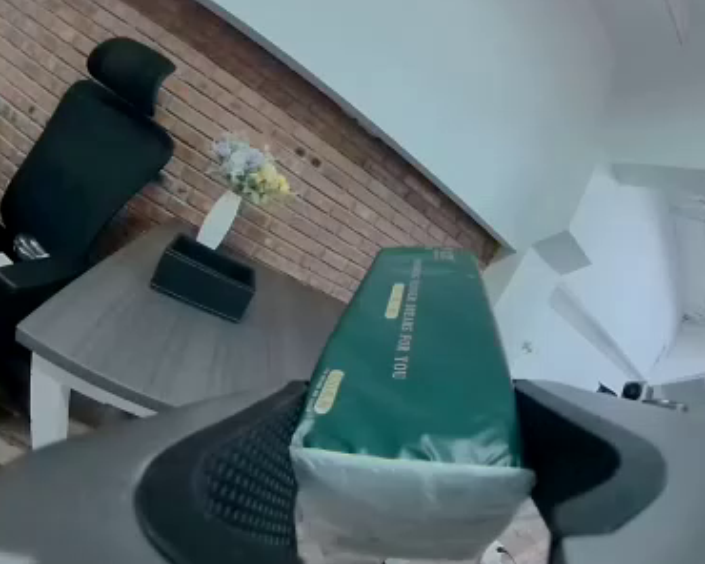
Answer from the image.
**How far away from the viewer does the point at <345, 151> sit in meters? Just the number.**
1.052

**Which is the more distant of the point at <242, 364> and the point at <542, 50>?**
point at <542, 50>

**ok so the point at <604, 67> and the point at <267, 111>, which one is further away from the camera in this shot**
point at <604, 67>

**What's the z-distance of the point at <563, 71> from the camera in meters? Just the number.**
1.015

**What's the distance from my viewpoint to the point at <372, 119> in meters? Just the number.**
0.906

